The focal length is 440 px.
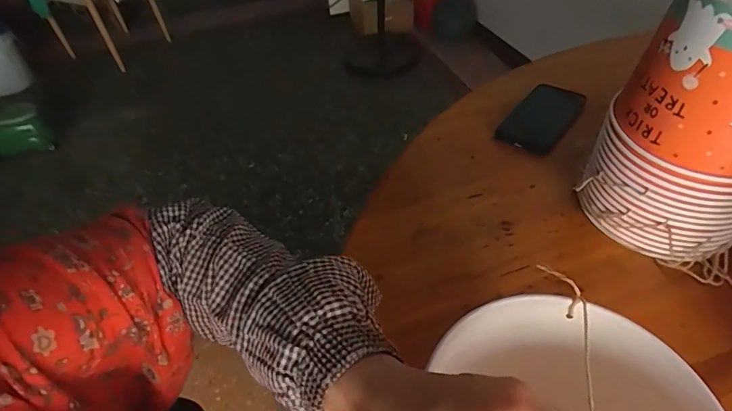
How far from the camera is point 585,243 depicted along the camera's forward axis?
0.485 metres

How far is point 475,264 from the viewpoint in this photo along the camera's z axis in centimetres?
48.1

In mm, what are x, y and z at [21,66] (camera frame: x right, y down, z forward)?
(-1665, -672, 2119)

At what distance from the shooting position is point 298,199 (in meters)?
1.697

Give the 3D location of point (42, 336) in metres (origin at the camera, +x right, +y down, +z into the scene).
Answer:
(-0.171, 0.070, 0.232)

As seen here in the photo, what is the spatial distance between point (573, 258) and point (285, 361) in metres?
0.359

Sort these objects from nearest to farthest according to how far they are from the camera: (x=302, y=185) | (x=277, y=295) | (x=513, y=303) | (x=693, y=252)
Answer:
(x=277, y=295)
(x=513, y=303)
(x=693, y=252)
(x=302, y=185)

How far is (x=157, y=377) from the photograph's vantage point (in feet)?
1.061

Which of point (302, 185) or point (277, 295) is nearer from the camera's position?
point (277, 295)

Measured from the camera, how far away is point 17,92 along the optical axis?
7.044ft

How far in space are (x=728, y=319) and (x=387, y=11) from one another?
2.434 m

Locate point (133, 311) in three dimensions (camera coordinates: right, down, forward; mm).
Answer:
(-148, 67, 279)

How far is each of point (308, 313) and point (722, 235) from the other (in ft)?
1.411

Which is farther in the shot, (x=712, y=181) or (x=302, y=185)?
(x=302, y=185)

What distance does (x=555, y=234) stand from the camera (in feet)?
1.629

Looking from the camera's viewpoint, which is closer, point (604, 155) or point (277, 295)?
point (277, 295)

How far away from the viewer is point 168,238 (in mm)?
314

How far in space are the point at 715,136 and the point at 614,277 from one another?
0.161m

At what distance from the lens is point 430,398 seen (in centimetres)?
18.3

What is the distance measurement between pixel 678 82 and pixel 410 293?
305 millimetres

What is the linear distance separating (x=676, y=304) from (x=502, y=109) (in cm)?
36.3

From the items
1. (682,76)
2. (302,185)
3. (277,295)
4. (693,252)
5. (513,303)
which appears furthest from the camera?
(302,185)

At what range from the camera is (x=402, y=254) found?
1.598ft
